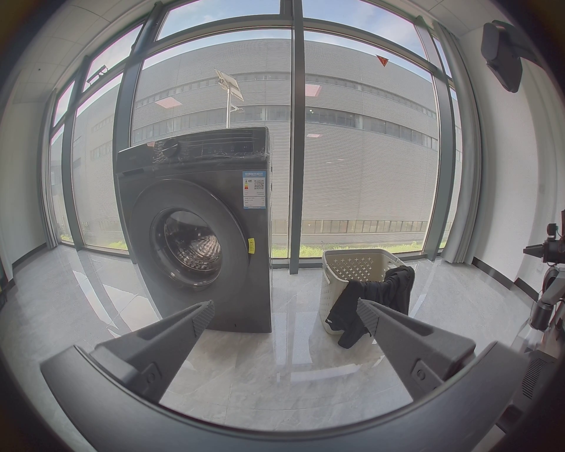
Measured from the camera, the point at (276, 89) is 82.5 centimetres away.
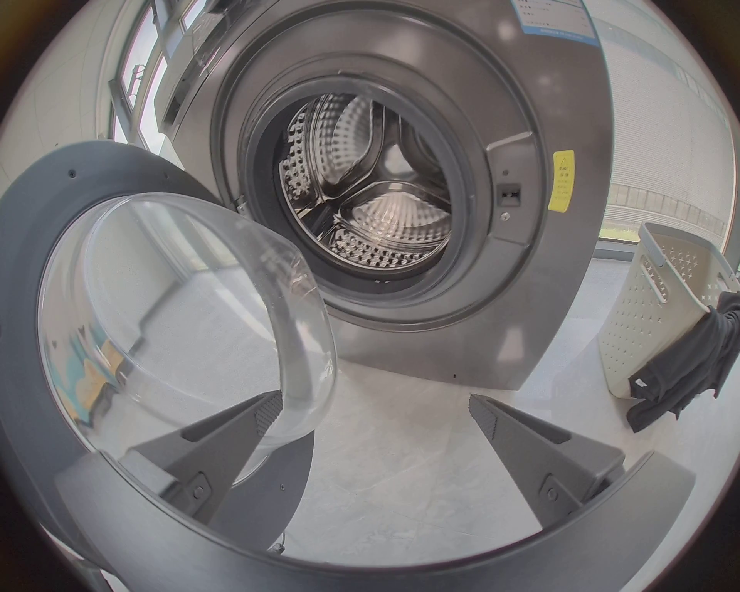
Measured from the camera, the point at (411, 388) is 49.7 centimetres away.
